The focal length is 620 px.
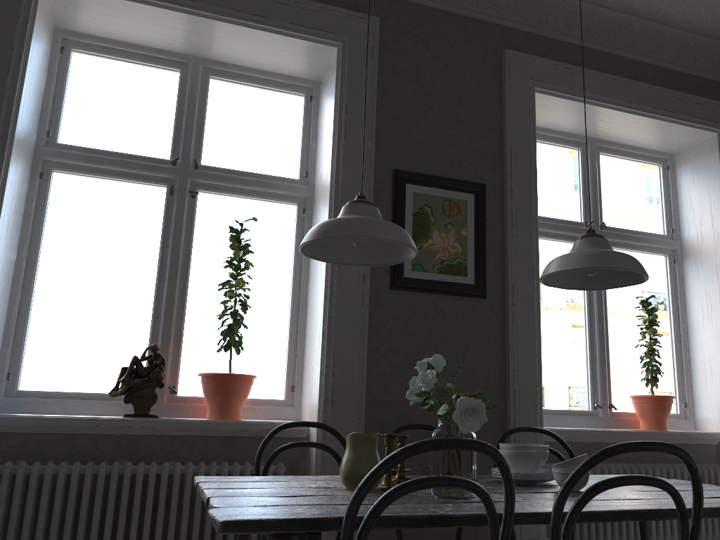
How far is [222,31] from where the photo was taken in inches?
121

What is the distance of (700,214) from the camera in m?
4.04

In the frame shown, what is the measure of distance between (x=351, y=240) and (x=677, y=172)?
10.0 ft

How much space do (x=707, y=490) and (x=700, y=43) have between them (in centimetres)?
293

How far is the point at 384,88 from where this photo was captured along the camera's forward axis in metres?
3.22

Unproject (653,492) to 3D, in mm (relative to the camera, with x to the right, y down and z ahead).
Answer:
(887, 741, 2072)

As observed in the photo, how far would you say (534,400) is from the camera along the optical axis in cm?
312

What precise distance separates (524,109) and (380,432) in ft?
6.31

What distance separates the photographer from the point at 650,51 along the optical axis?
3903 millimetres

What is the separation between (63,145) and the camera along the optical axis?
3.01 metres

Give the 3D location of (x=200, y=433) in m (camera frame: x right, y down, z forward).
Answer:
(-0.83, 0.73, 2.77)

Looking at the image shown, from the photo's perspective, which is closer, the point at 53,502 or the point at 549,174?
the point at 53,502

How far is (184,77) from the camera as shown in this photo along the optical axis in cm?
328

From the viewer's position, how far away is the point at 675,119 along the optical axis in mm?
3858

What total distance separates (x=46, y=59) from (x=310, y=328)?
70.8 inches

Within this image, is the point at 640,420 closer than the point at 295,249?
No

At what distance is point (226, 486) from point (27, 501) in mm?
1091

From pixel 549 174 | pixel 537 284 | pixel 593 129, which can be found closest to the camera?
pixel 537 284

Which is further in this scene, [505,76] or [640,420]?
[640,420]

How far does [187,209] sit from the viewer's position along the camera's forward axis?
3.15 meters

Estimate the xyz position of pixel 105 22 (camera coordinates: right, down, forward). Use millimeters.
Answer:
(-1362, -1201, 3019)

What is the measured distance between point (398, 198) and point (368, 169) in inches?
8.0

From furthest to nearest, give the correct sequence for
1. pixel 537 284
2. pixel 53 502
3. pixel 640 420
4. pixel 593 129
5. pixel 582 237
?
1. pixel 593 129
2. pixel 640 420
3. pixel 537 284
4. pixel 53 502
5. pixel 582 237
